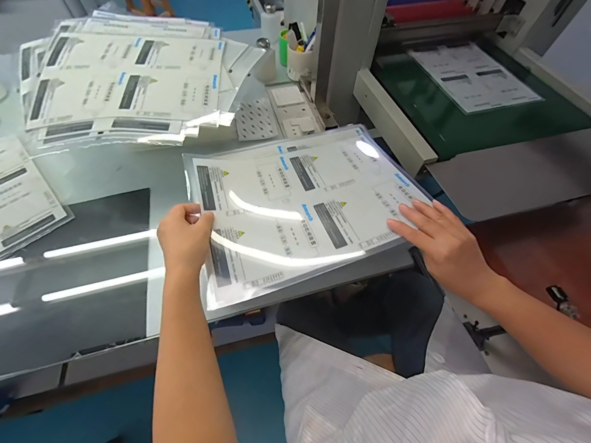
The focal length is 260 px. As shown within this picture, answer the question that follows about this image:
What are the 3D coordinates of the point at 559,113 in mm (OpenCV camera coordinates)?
(834, -342, 827)

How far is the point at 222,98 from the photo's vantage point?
0.534m

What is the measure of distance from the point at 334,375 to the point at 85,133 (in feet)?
2.033

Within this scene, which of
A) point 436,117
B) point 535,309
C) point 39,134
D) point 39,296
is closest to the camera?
point 535,309

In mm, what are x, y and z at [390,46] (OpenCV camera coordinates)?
(347, -642, 963)

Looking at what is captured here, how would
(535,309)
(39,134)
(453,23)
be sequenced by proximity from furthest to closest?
1. (453,23)
2. (39,134)
3. (535,309)

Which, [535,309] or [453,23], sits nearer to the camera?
[535,309]

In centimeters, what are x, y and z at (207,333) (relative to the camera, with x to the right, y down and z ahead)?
(-11.3, 14.3, 33.4)

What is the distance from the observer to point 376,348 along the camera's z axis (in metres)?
0.635

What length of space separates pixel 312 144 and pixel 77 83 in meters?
0.486

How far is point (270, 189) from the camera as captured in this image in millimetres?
488

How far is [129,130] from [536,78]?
124.7 centimetres

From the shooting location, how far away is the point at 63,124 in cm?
48.9

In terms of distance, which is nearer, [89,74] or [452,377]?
[452,377]

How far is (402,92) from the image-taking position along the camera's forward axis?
5.128 ft

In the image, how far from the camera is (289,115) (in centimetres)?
79.6

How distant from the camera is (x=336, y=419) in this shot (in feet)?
1.347

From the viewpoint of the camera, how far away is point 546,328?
329mm

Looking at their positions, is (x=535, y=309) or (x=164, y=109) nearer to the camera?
(x=535, y=309)

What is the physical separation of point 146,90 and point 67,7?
2.001 meters

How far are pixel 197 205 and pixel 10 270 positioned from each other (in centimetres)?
136.1

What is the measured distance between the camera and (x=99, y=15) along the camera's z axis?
2.145ft

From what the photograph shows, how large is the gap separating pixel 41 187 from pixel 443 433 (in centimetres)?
85.0
